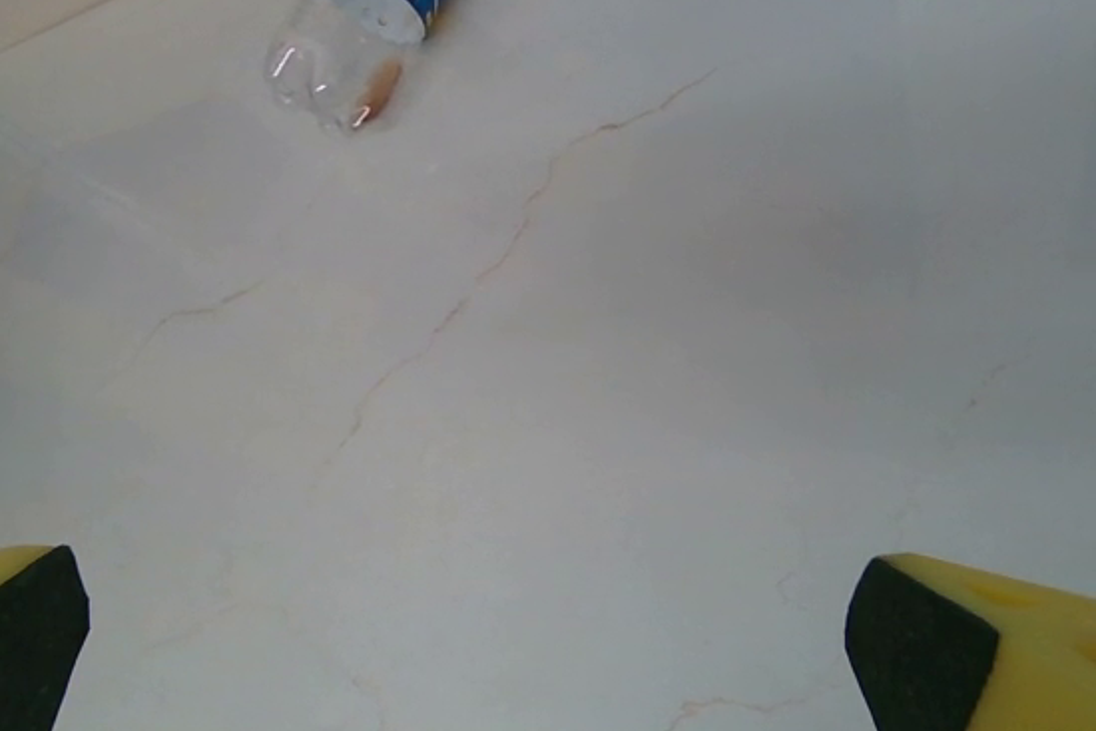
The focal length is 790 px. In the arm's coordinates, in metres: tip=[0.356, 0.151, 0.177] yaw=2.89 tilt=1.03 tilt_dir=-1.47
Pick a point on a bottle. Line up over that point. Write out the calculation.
Bottle: pixel (353, 30)
Spot straight below the gripper: (753, 656)
Gap right in the picture ≈ -0.123 m
Gap up in the picture ≈ 0.259 m
Picture right, in the arm's axes = (cos(yaw), sin(yaw)) = (cos(2.89), sin(2.89)) = (-0.969, 0.249)
Picture up, in the arm's axes = (-sin(yaw), cos(yaw)) = (-0.249, -0.969)
Move = gap right · picture right + gap up · picture up = -0.123 · (-0.969, 0.249) + 0.259 · (-0.249, -0.969) = (0.055, -0.282) m
Target = tip + move = (0.356, 0.151) + (0.055, -0.282) = (0.411, -0.131) m
Length of the move = √(0.055² + (-0.282)²) = 0.287 m
Lined up before moving (within 0.02 m)? 0.287 ≥ 0.02, so no
